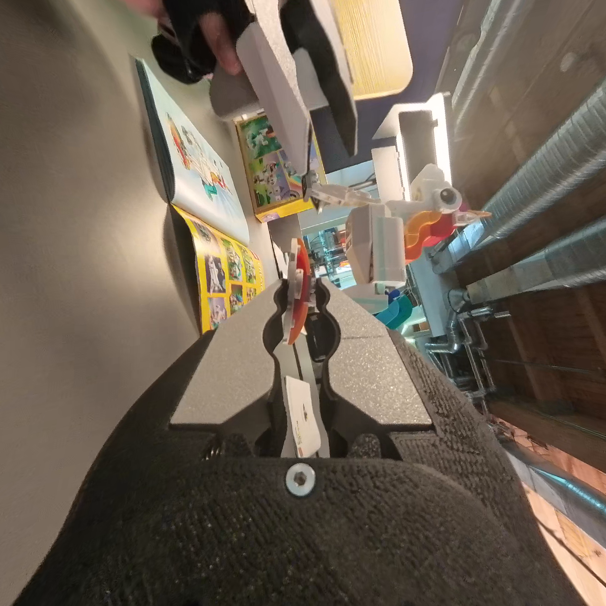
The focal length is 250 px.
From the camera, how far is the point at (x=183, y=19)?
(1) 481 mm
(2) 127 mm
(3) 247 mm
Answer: 2
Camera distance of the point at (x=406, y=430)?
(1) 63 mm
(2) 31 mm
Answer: 1
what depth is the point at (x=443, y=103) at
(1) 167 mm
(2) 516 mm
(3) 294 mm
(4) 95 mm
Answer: 2
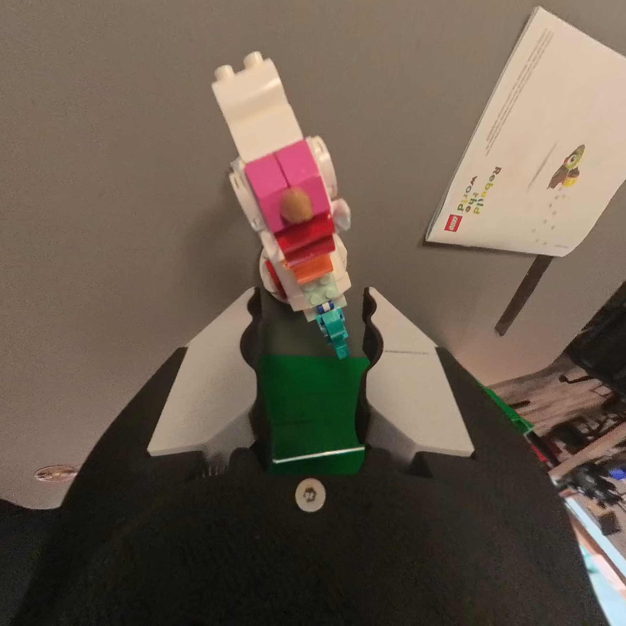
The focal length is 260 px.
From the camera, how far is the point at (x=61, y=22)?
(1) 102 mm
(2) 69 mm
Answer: 1
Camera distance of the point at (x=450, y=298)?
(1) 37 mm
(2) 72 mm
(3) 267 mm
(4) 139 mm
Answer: 3
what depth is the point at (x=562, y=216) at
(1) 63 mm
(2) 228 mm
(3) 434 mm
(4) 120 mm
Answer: 2
